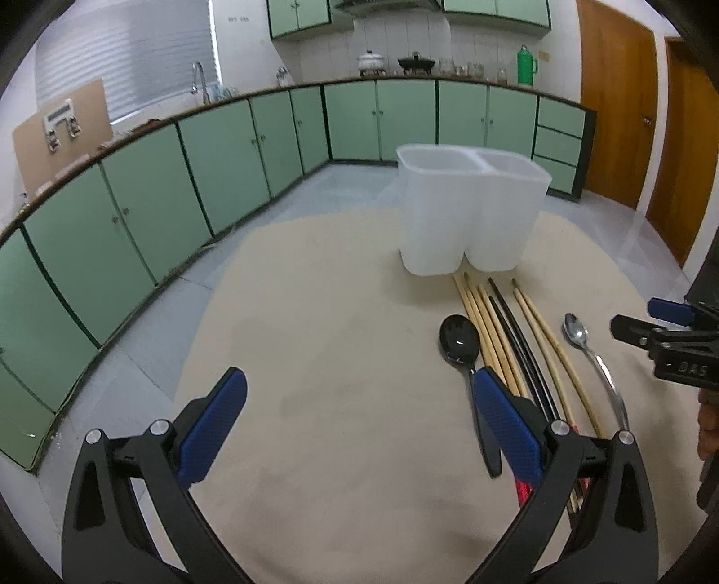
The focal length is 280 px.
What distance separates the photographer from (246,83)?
5.396 feet

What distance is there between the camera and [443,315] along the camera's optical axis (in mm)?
254

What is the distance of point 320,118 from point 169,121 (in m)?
1.36

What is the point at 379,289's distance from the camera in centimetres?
28.6

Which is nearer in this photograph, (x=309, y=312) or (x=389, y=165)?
(x=309, y=312)

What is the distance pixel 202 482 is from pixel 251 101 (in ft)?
5.77

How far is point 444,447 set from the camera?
0.17m

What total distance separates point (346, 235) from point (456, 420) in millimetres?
266

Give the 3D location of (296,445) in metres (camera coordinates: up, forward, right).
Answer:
(-0.109, 0.176, -0.047)

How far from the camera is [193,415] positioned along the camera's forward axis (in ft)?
0.24

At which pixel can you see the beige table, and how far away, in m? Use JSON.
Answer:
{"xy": [314, 337], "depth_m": 0.249}

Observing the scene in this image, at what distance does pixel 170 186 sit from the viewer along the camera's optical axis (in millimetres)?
996

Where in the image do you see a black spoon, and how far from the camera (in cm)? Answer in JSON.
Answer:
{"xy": [458, 343], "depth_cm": 21.8}

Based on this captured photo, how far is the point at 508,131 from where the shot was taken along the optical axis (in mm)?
1507

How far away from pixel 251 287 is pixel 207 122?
1.31 m

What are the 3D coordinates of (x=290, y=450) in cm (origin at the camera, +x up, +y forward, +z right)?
(-11.3, 17.3, -5.1)

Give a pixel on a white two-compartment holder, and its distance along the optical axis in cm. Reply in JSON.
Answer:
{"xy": [472, 215], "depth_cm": 22.3}

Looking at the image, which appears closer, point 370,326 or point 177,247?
point 370,326

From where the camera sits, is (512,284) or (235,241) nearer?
(512,284)

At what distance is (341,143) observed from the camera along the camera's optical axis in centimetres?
211.7

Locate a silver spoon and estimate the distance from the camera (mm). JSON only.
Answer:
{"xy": [577, 335], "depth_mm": 215}
